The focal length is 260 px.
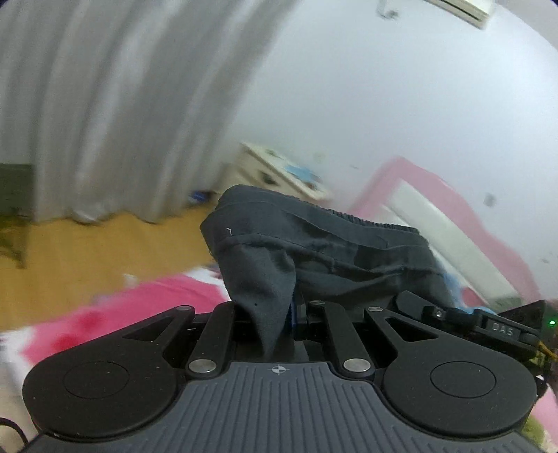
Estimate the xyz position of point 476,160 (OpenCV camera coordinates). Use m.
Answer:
(1.131, -0.395, 1.174)

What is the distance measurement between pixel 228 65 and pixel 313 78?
1.899 feet

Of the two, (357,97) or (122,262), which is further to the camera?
(357,97)

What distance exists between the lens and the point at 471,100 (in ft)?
3.684

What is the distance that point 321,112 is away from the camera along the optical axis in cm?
151.2

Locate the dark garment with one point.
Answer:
(314, 244)

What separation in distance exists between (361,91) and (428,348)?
167.8 cm

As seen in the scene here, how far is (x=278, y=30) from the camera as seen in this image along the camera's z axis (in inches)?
43.60

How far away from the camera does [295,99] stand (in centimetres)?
144.7

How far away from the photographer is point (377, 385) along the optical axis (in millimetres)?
55

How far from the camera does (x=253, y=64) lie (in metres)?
1.196

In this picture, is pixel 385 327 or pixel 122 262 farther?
pixel 122 262

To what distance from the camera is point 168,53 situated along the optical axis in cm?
82.0

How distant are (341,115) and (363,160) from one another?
318mm

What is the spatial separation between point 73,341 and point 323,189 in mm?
1442

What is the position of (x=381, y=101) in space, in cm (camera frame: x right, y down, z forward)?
(60.8, -77.4, 137.8)

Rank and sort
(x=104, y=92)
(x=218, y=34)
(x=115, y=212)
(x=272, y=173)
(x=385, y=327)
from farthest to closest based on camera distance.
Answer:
(x=272, y=173), (x=115, y=212), (x=218, y=34), (x=104, y=92), (x=385, y=327)

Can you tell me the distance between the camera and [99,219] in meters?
1.032
